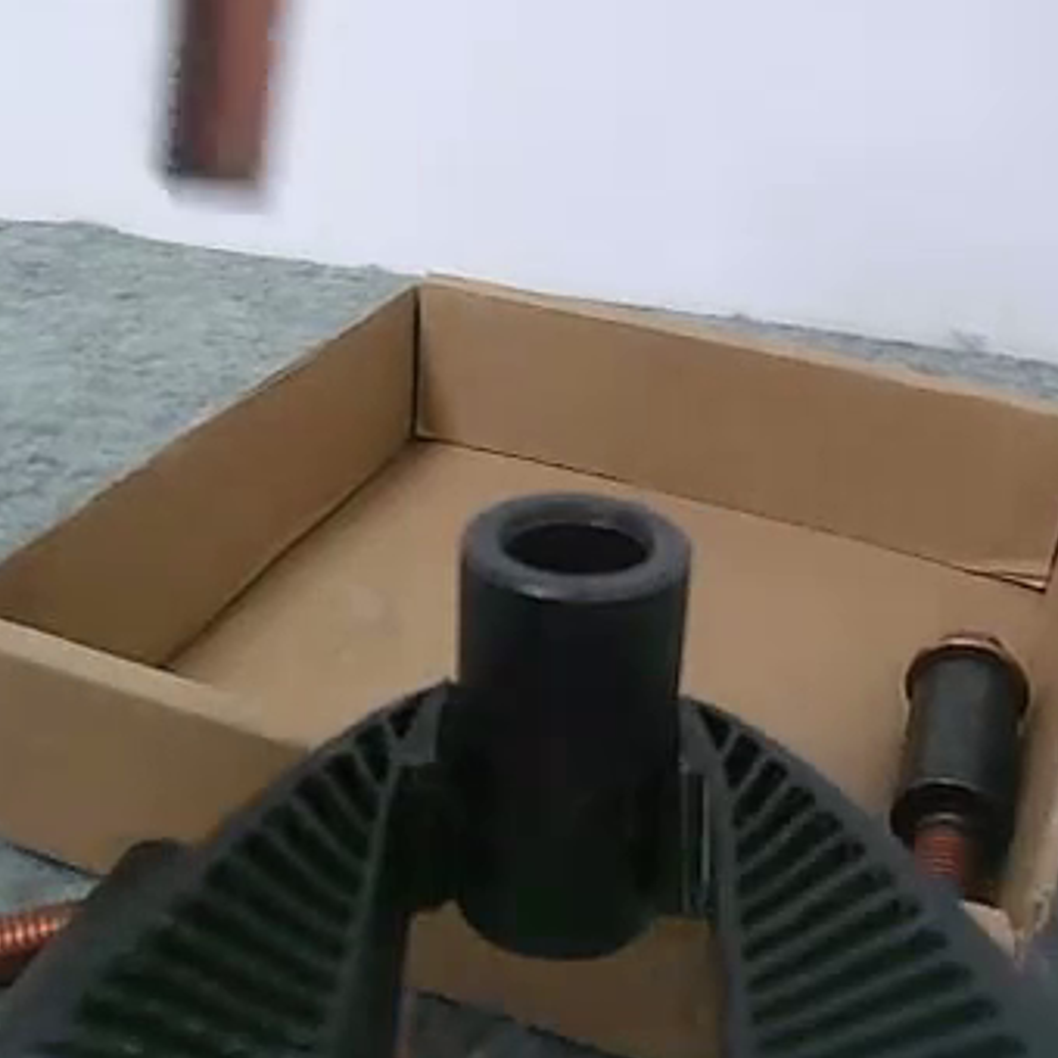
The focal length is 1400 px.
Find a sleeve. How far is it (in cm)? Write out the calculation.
Location: (571, 701)
Edges: (553, 956), (574, 493)
Apparent size = √((574 − 553)² + (956 − 493)²) = 463 px
Actual size ≈ 3.8 cm
Distance = focal length × actual size / apparent size = 1400 × 3.8 / 463 = 11.5 cm
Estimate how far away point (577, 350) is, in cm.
30.7
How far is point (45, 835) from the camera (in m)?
0.203
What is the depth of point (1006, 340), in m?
0.417
